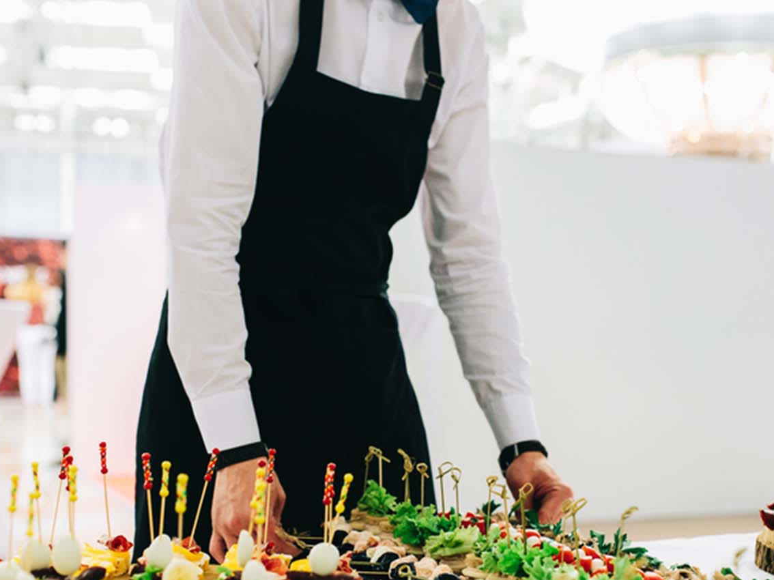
**Give me the depth of the spot at (210, 65). Answer in m. Digits only.**
1.99

**Now find how far the white shirt sleeve at pixel (476, 257) is from the spot at (210, 65). Answer in m. Digits only.**
0.56

**Is it the spot at (470, 272) or the spot at (182, 321) that's farther from the camera?**
spot at (470, 272)

**What depth does the camera see the white shirt sleeve at pixel (476, 257) at, in m? Digits only.**
2.42

**what is distance of the spot at (380, 189) to the camera
Answer in m. Digits only.**
2.23

